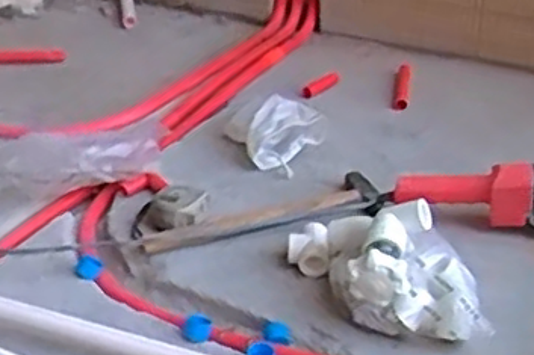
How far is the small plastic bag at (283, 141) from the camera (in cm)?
123.6
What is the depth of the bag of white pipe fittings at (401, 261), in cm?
95.5
